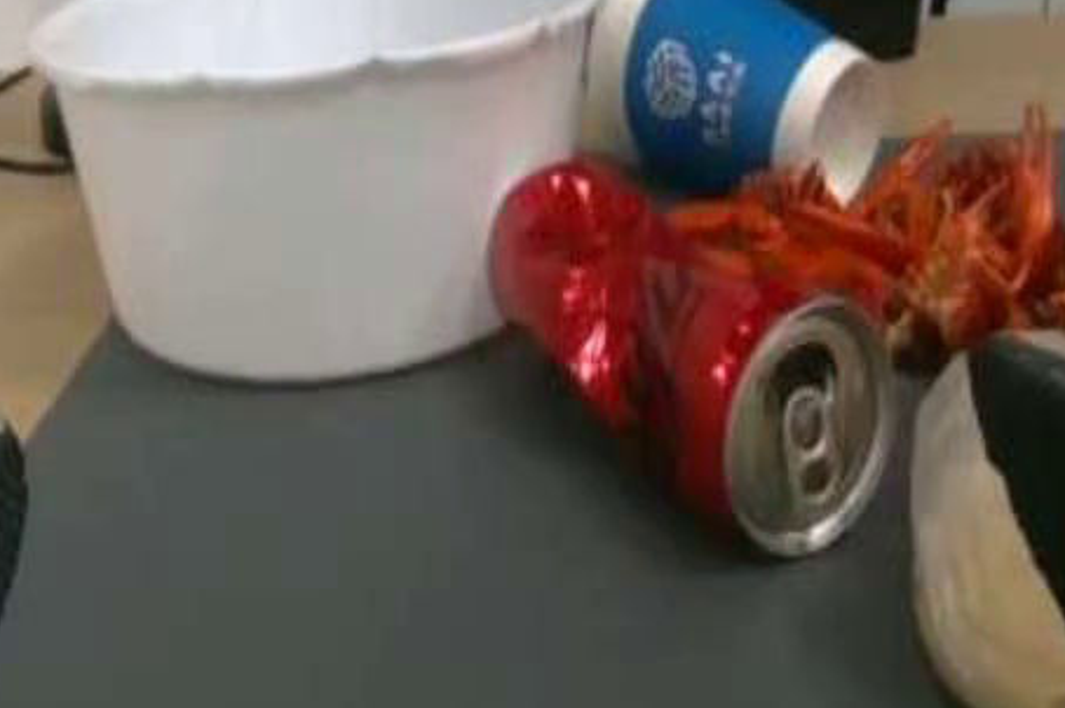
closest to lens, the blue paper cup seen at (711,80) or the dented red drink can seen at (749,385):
the dented red drink can
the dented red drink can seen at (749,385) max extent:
133mm
